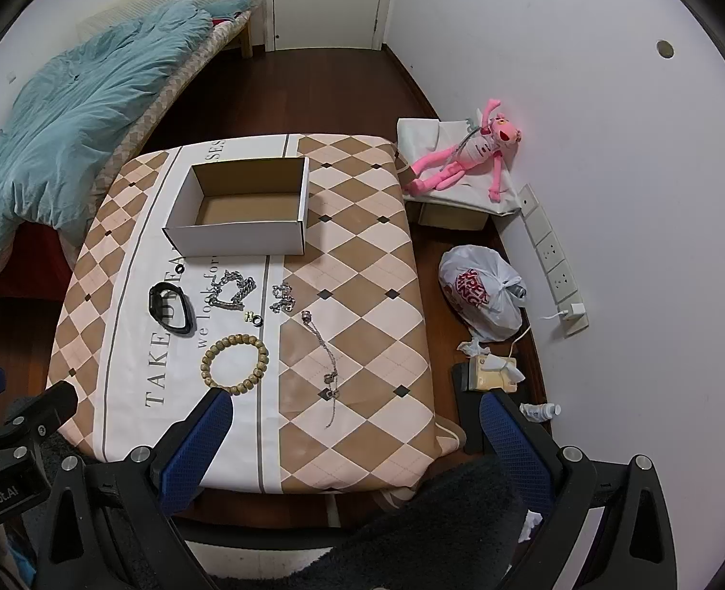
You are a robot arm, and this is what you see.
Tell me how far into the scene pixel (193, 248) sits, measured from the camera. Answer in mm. 342 mm
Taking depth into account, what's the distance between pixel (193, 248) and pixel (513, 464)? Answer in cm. 39.9 cm
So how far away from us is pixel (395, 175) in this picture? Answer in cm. 47.1 cm
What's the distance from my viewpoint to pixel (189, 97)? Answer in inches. 51.0 in
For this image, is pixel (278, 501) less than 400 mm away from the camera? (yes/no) no
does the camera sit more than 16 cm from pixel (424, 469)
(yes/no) yes
